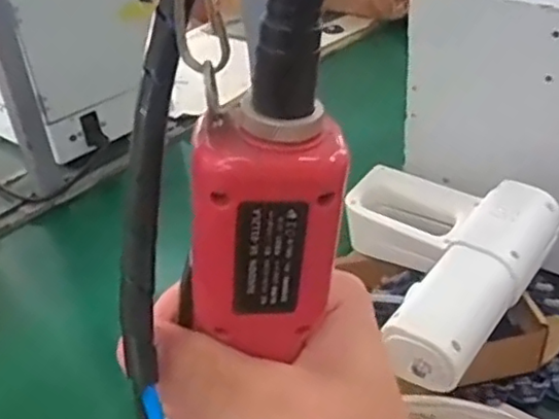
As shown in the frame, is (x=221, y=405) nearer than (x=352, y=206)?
Yes

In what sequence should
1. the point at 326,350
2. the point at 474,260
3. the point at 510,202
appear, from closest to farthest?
the point at 326,350, the point at 474,260, the point at 510,202

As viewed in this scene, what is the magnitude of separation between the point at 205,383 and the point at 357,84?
1.298 meters

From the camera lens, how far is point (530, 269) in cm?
53.6

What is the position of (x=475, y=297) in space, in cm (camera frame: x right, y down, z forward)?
(15.1, 6.8, 51.2)

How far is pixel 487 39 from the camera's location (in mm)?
599

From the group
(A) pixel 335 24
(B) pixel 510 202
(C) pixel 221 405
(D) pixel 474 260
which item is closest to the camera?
(C) pixel 221 405

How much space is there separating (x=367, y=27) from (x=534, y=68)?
859 millimetres

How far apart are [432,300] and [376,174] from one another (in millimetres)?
192

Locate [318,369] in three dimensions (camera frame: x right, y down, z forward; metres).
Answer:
(0.012, 0.049, 0.203)

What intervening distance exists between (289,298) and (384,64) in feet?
4.327

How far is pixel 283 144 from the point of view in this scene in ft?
0.531

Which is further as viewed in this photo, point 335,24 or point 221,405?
point 335,24

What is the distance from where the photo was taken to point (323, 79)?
1.405m

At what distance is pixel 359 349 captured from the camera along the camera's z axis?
212mm

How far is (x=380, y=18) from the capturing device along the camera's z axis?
1434mm

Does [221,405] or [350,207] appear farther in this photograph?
[350,207]

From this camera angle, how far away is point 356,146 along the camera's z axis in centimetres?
141.9

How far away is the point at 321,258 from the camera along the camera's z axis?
17.8cm

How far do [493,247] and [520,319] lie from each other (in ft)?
0.302

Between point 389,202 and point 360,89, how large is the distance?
0.832m

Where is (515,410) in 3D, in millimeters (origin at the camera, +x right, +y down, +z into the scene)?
(195, 166, 548)

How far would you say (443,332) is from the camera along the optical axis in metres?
0.483
